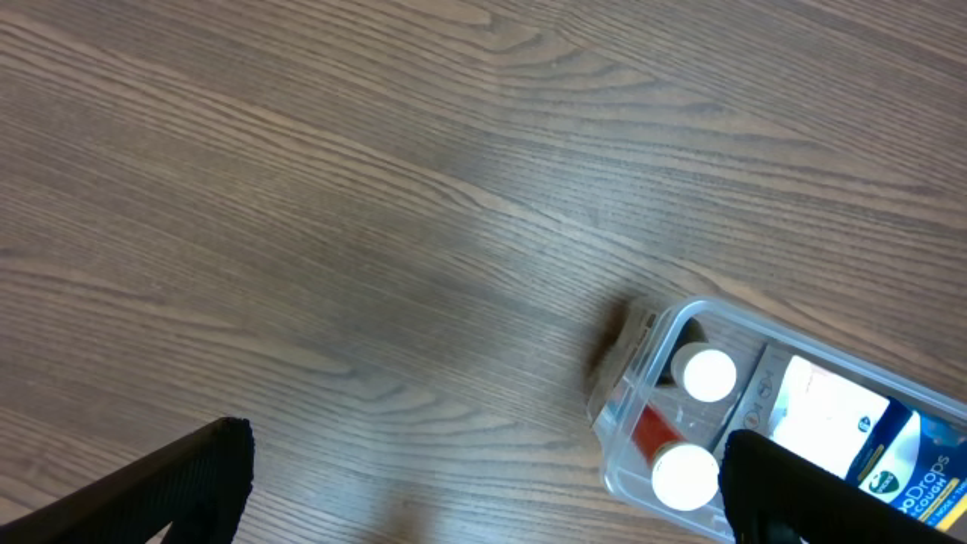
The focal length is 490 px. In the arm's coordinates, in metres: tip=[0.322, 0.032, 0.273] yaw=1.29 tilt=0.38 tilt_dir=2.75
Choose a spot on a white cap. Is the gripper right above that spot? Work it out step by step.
White cap: at (686, 467)
Where the gripper would land: (467, 291)
Error right in the picture ≈ 0.109 m
Error up in the picture ≈ -0.073 m
Picture right, in the arm's axes = (cos(yaw), sin(yaw)) = (cos(1.29), sin(1.29)) = (0.277, 0.961)
Picture up, in the arm's axes = (-sin(yaw), cos(yaw)) = (-0.961, 0.277)
Move = error right * picture right + error up * picture up = 0.109 * (0.277, 0.961) + (-0.073) * (-0.961, 0.277) = (0.100, 0.085) m
Target = tip + move = (0.322, 0.032) + (0.100, 0.085) = (0.422, 0.117) m
Distance to move = sqrt(0.100^2 + 0.085^2) = 0.131 m
Lined up (within 0.02 m)? 0.131 >= 0.02, so no
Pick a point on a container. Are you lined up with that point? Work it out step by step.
Container: at (629, 380)
Where the gripper would land: (467, 291)
Error right in the picture ≈ 0.098 m
Error up in the picture ≈ -0.045 m
Picture right, in the arm's axes = (cos(yaw), sin(yaw)) = (cos(1.29), sin(1.29)) = (0.277, 0.961)
Picture up, in the arm's axes = (-sin(yaw), cos(yaw)) = (-0.961, 0.277)
Move = error right * picture right + error up * picture up = 0.098 * (0.277, 0.961) + (-0.045) * (-0.961, 0.277) = (0.070, 0.082) m
Target = tip + move = (0.322, 0.032) + (0.070, 0.082) = (0.392, 0.114) m
Distance to move = sqrt(0.070^2 + 0.082^2) = 0.108 m
Lined up (within 0.02 m)? 0.108 >= 0.02, so no
